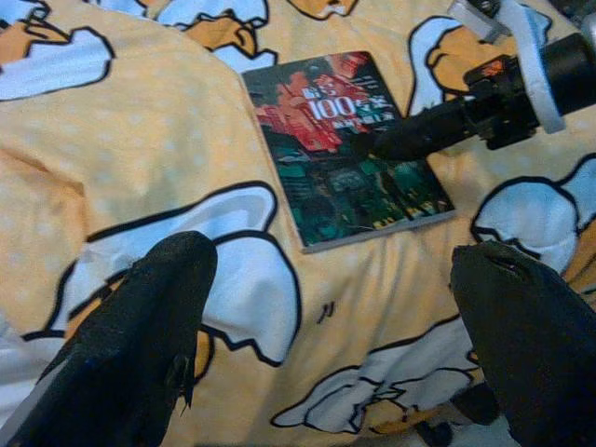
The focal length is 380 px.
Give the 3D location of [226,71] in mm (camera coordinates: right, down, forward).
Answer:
(-75, -153, 382)

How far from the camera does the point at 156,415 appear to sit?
69mm

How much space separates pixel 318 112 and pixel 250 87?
0.071 metres

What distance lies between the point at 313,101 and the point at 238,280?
187mm

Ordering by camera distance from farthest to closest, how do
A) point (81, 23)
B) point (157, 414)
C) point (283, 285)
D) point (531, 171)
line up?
point (81, 23)
point (531, 171)
point (283, 285)
point (157, 414)

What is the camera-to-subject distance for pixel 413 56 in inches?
15.60

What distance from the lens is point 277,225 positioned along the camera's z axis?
307mm

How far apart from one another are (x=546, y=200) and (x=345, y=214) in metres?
0.184

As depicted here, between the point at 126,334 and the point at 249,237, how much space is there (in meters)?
0.236

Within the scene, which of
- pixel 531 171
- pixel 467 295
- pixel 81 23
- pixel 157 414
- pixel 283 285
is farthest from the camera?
pixel 81 23

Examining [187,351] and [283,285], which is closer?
[187,351]

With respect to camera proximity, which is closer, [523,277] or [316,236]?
[523,277]

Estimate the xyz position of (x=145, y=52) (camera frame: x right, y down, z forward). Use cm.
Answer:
(-15.6, -17.1, 37.9)

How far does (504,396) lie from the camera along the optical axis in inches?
3.01

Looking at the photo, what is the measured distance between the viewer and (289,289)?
11.57 inches

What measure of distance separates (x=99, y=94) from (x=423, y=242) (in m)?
0.321

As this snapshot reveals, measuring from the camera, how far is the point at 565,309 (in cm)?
6.7

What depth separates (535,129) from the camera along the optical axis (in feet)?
0.820

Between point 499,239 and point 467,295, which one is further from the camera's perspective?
point 499,239

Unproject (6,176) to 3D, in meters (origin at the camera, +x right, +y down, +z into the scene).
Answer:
(-0.230, -0.036, 0.293)

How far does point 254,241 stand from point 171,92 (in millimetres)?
170

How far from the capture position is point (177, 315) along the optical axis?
0.249ft

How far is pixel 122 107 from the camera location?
0.339 meters
